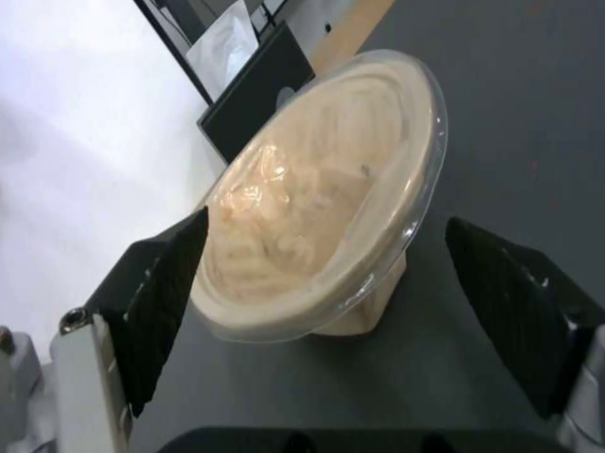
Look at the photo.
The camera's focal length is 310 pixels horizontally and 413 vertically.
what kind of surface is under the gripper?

it's a plain dark grey surface, like a tabletop or mat.

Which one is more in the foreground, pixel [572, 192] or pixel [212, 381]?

From the camera's viewpoint, the closer of pixel [572, 192] and pixel [212, 381] is pixel [572, 192].

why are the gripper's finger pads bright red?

they aren't red, the finger pads are black.

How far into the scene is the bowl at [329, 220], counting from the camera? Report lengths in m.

Measured from the camera, the bowl at [329, 220] is 0.196 m away.

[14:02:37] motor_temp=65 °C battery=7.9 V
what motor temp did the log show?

65 °C

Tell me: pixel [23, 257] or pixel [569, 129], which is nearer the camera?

Of the two, pixel [23, 257] and pixel [569, 129], the one nearest the camera is pixel [569, 129].

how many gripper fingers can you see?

two

